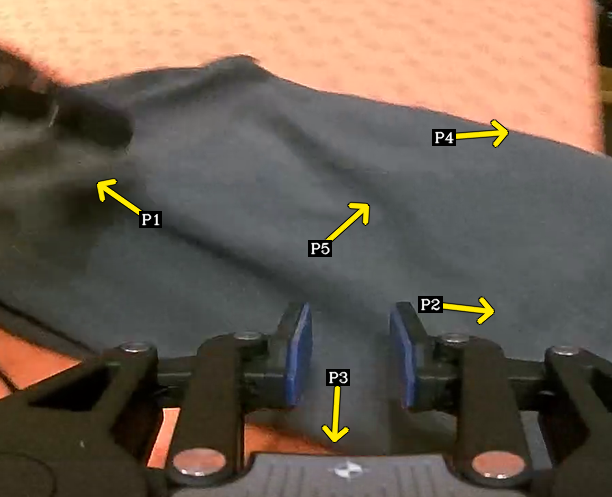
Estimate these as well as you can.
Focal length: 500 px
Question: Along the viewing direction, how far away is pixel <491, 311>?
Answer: 20.1 cm

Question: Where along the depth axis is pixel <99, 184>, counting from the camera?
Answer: 26.8 cm

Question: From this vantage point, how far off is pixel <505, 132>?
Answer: 23.9 cm

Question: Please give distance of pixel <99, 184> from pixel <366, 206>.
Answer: 14.7 cm

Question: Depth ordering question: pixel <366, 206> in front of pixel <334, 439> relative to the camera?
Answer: No

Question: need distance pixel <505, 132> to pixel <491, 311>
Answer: 9.5 cm

